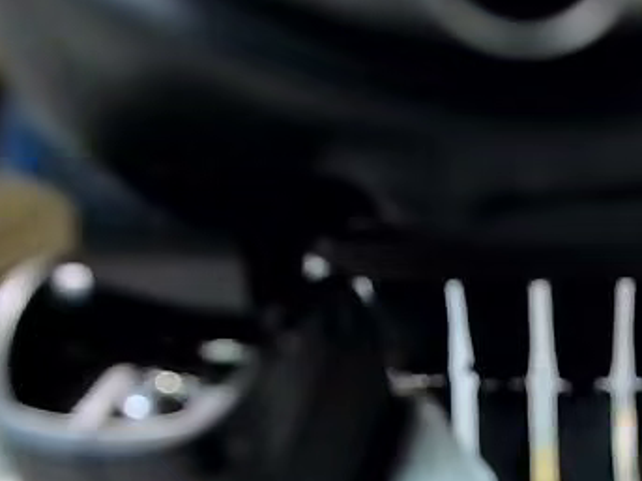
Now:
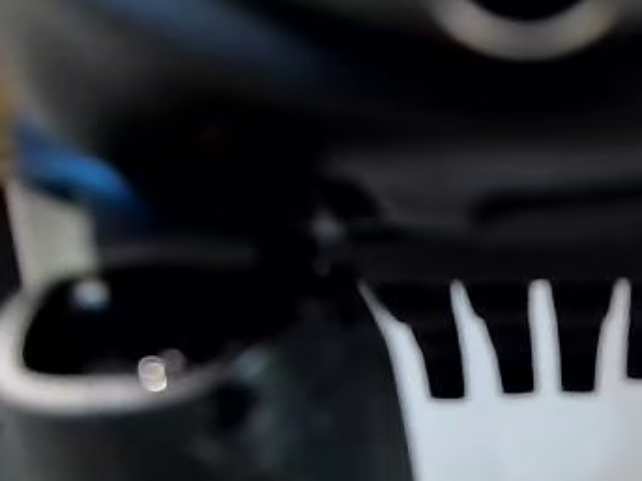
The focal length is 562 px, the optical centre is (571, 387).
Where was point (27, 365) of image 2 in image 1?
on the gripper
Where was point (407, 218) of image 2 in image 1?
on the gripper
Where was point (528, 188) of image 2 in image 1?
on the gripper
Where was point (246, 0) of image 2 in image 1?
on the gripper
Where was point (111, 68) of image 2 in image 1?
on the gripper
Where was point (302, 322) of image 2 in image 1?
on the gripper
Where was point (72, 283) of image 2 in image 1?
on the gripper
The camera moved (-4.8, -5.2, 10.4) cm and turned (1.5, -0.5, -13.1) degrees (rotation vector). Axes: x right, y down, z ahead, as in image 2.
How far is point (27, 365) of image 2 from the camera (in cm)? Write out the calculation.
Match in image 1: it moves with the camera, so can't triangulate
Depth by eye ≈ 5.3 cm
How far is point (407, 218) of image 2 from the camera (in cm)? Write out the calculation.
Match in image 1: it moves with the camera, so can't triangulate
Depth by eye ≈ 5.6 cm
